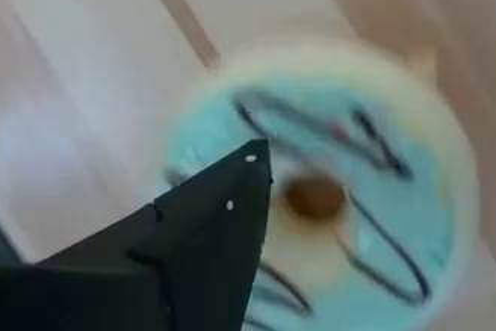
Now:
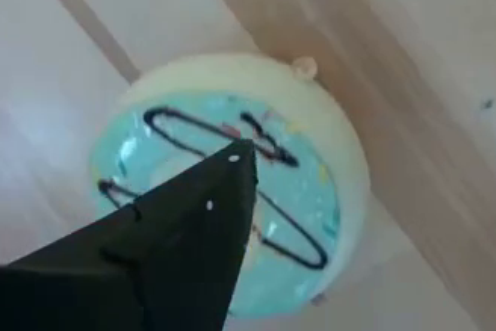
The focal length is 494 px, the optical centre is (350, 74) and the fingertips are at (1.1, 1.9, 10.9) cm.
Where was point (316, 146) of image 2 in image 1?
[439, 159]
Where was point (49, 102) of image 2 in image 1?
[115, 76]
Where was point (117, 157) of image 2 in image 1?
[191, 144]
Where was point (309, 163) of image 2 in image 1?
[427, 179]
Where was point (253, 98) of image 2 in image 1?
[370, 92]
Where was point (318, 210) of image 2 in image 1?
[428, 234]
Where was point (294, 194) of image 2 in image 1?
[402, 212]
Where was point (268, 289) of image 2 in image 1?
[351, 321]
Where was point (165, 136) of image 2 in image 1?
[257, 126]
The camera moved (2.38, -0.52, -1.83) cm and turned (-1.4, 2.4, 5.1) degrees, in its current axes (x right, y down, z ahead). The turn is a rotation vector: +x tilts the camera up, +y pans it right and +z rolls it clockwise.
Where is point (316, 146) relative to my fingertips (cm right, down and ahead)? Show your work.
In image 1: (439, 159)
Lens distortion: small
Corrected for the turn = (439, 159) rotated by (1.4, -2.4, -5.1) degrees = (424, 139)
Shift in x = 424 - 316 = 108 px
Pixels from centre = 424 - 350 = 74 px
Depth = (focal length * move right - pixels from centre * move ahead) / shift = (494 * 2.38 - 74 * (-1.83)) / 108 = (1175.72 - (-135.42)) / 108 = 1311.14 / 108 = 12.1 cm
Right of the camera = (x - centre x) * depth / focal length = (316 - 350) * 12.1 / 494 = -0.8 cm
Down from the camera = (y - centre y) * depth / focal length = (146 - 74) * 12.1 / 494 = 1.8 cm
Offset = (right, down, depth) - fingertips = (-0.8, 1.8, 12.1) - (1.1, 1.9, 10.9) = (-1.9, -0.1, 1.2) cm
Would the fingertips close on that exact spot? maybe
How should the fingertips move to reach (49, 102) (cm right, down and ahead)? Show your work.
In image 1: (115, 76)
Lens distortion: small
Corrected for the turn = (115, 76) rotated by (1.4, -2.4, -5.1) degrees = (90, 86)
Shift in x = 90 - 49 = 41 px
Pixels from centre = 90 - 350 = -260 px
Depth = (focal length * move right - pixels from centre * move ahead) / shift = (494 * 2.38 - (-260) * (-1.83)) / 41 = (1175.72 - 475.8) / 41 = 699.92 / 41 = 17.1 cm
Right of the camera = (x - centre x) * depth / focal length = (49 - 350) * 17.1 / 494 = -10.4 cm
Down from the camera = (y - centre y) * depth / focal length = (102 - 74) * 17.1 / 494 = 1.0 cm
Offset = (right, down, depth) - fingertips = (-10.4, 1.0, 17.1) - (1.1, 1.9, 10.9) = (-11.5, -0.9, 6.2) cm
Would the fingertips close on that exact spot? no
